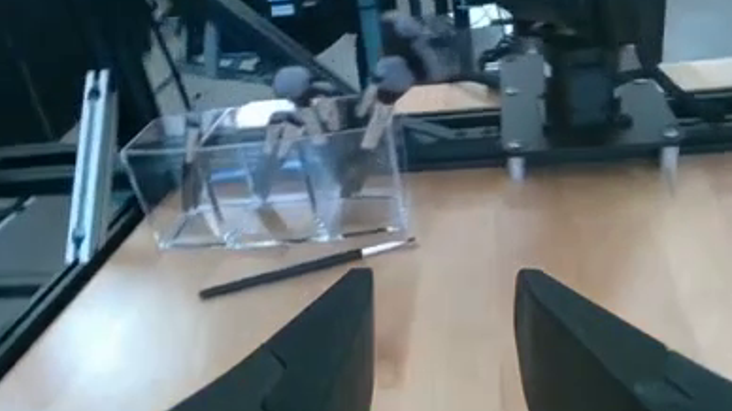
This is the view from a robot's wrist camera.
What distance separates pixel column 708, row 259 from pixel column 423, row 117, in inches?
About 10 in.
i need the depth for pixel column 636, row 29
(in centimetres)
About 41 cm.
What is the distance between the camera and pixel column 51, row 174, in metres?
About 0.55 m.
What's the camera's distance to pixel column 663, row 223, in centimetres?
About 38 cm.
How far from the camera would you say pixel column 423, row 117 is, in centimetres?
About 52 cm.
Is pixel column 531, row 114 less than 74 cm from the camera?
Yes.
